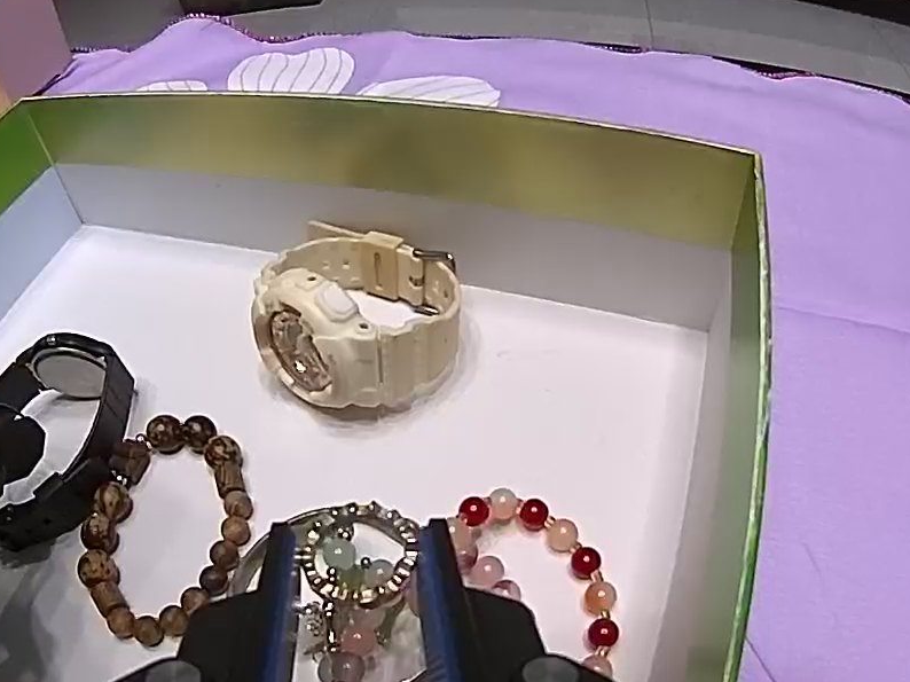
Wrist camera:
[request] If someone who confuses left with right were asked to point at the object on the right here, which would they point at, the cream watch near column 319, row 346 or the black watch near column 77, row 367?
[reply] the black watch
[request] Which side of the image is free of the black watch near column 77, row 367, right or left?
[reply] right
